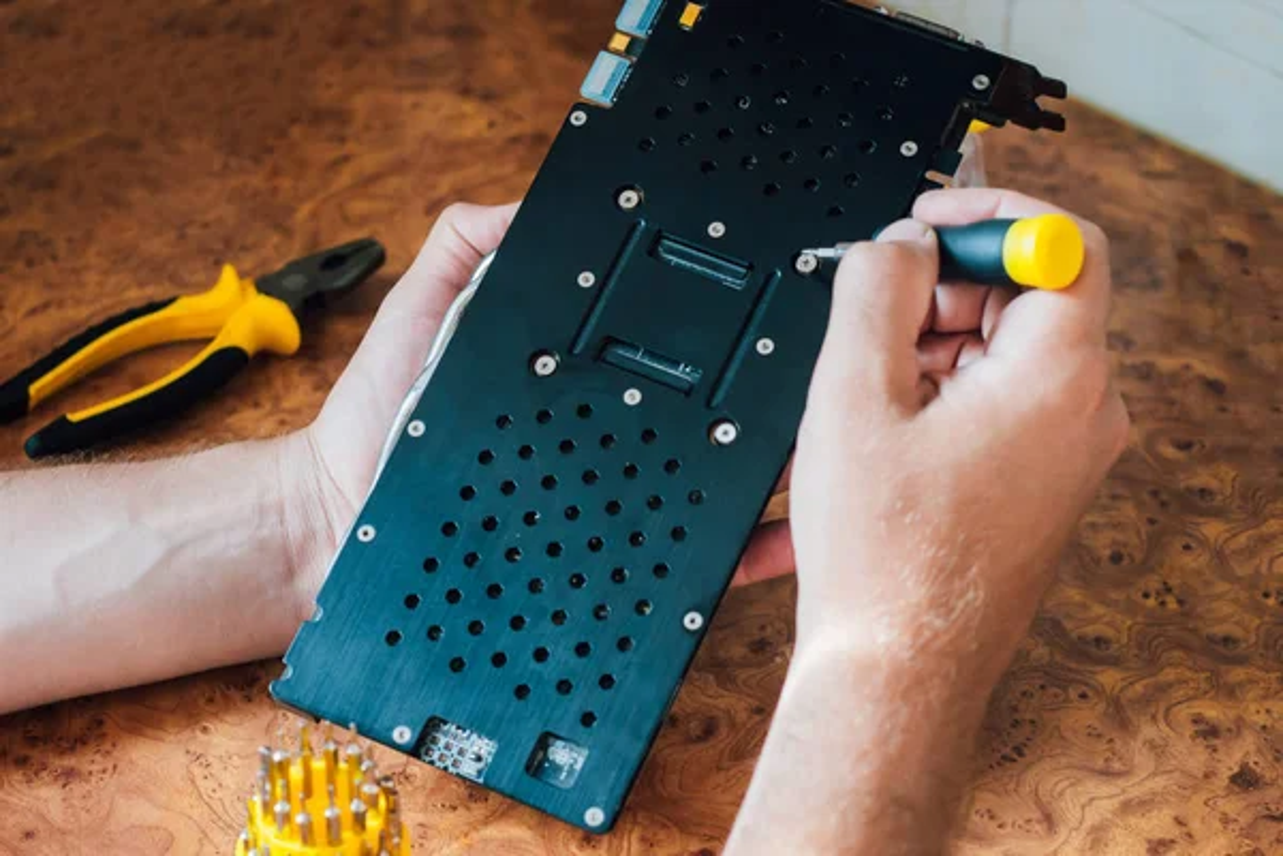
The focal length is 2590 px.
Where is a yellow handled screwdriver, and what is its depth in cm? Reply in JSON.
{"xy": [997, 253], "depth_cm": 80.6}
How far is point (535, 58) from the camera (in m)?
1.164
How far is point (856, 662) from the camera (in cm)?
78.0
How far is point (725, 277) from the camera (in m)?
0.876
